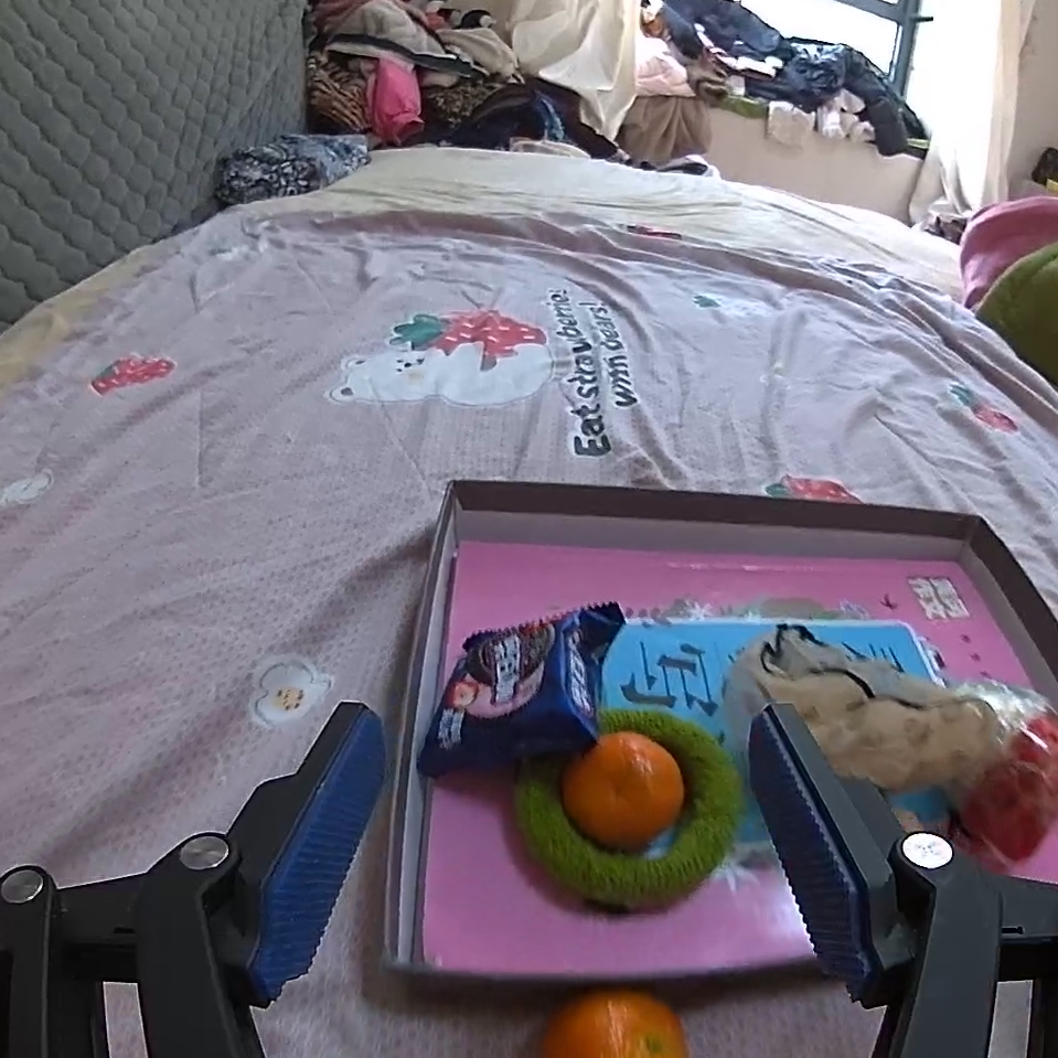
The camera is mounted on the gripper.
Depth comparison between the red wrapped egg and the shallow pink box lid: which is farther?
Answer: The shallow pink box lid is deeper.
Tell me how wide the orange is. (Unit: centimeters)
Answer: Somewhere near 3.8 centimeters.
